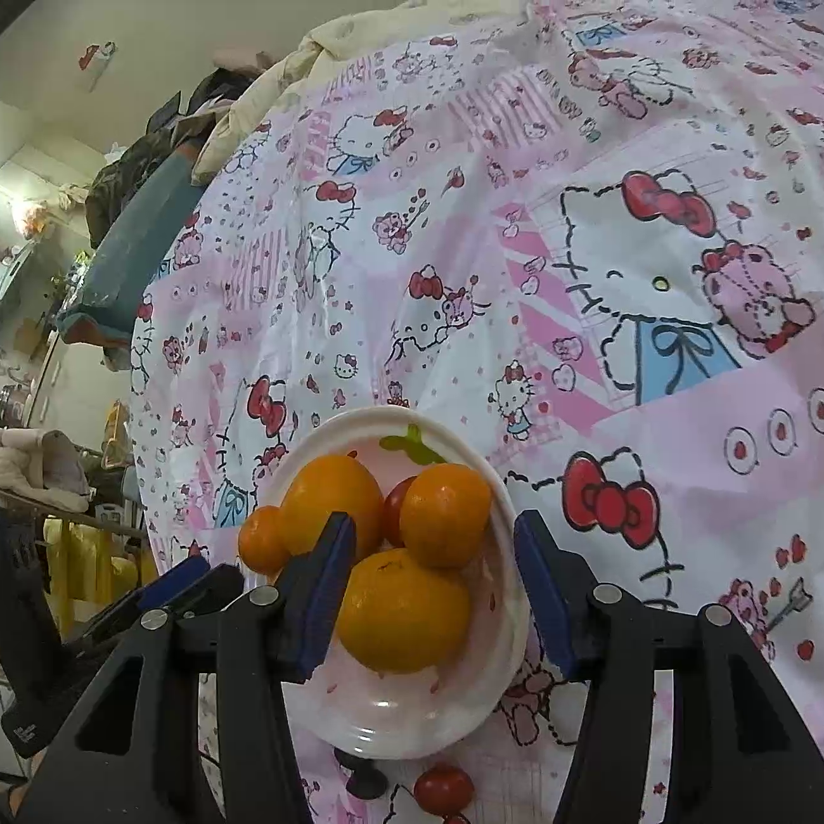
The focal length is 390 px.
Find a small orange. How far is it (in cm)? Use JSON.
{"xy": [447, 508], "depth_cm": 14.7}
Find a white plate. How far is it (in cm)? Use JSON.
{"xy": [366, 714], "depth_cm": 17.1}
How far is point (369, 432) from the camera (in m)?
0.221
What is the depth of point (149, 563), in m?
1.131
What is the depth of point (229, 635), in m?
0.061
